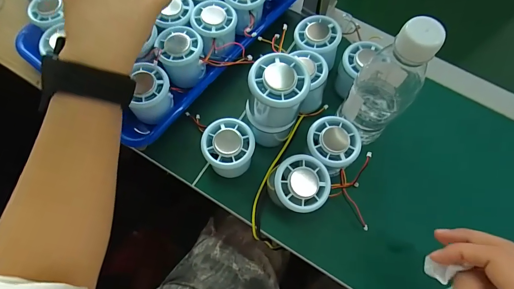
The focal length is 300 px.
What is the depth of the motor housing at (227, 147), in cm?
35.0
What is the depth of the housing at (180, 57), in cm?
38.2
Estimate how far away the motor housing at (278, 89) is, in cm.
30.6
